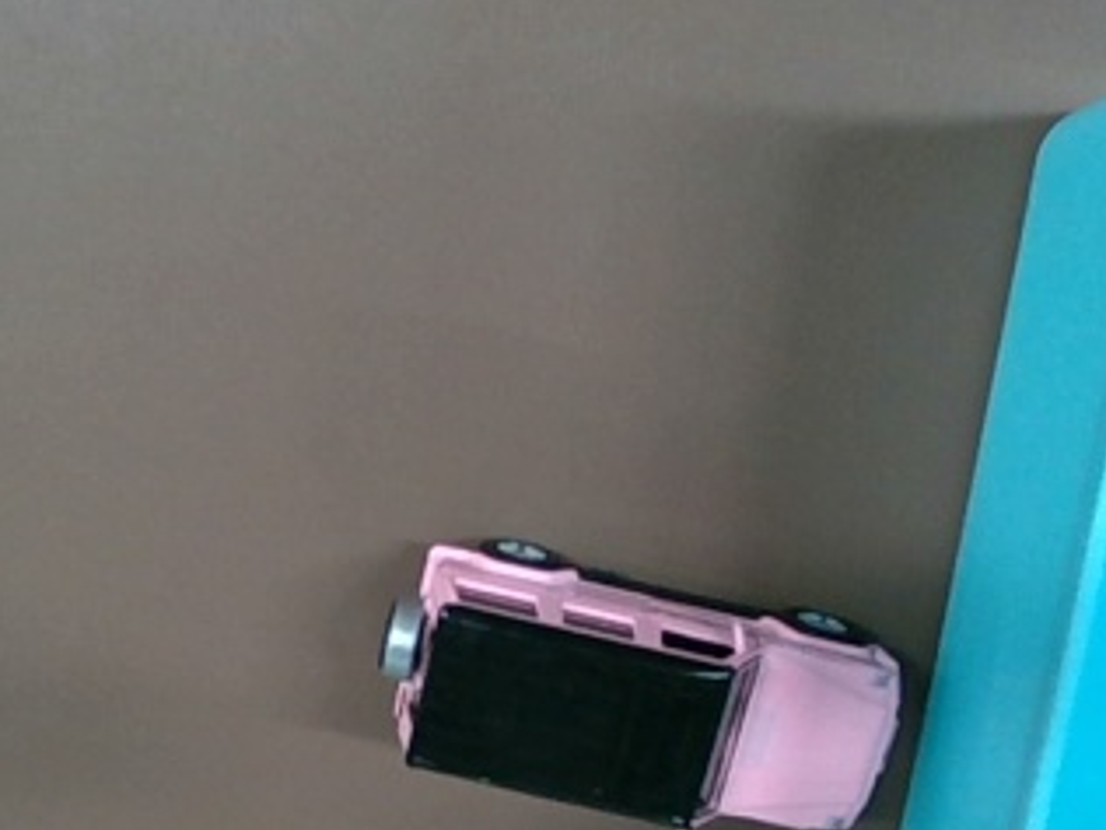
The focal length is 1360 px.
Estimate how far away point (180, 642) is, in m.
0.366
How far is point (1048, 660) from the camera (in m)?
0.263
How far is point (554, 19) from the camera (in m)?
0.321
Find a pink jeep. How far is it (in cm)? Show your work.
Pixel: (554, 677)
Endpoints: (386, 634), (883, 753)
Size in the image = √((883 - 386)² + (753 - 634)²) = 511 px
Physical size ≈ 12.5 cm
Depth = focal length × physical size / size in the image = 1360 × 12.5 / 511 = 33.3 cm
